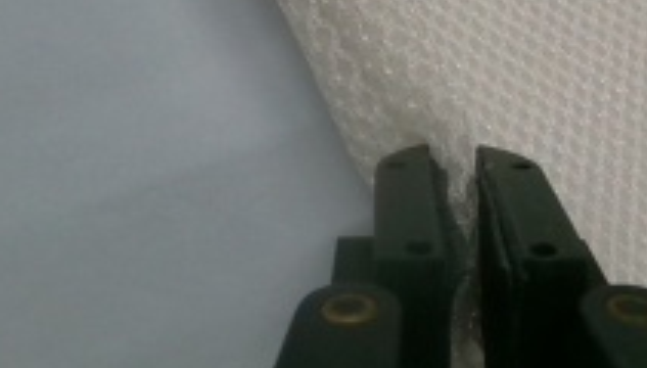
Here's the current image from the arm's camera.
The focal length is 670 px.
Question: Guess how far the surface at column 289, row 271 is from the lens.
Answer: Somewhere near 12.9 centimeters.

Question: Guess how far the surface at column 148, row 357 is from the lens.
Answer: Somewhere near 11.9 centimeters.

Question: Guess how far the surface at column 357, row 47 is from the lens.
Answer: Somewhere near 10.9 centimeters.

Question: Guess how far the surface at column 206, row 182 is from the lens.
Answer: Somewhere near 12.9 centimeters.

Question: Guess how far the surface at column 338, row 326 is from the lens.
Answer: Somewhere near 6.8 centimeters.

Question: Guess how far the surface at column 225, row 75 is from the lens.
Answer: Somewhere near 13.3 centimeters.

